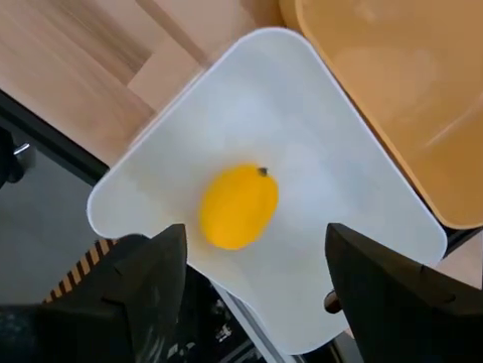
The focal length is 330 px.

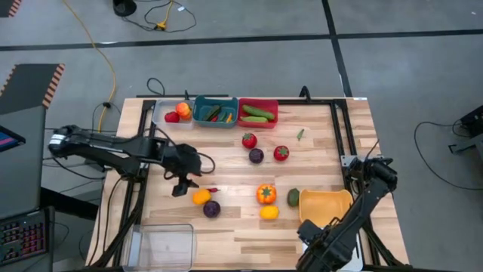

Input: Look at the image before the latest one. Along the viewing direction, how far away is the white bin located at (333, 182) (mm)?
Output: 267mm
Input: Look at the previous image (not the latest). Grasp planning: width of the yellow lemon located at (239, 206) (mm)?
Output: 51mm
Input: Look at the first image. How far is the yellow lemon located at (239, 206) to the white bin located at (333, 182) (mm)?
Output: 90mm
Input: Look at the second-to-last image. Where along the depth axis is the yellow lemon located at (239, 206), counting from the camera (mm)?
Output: 224mm
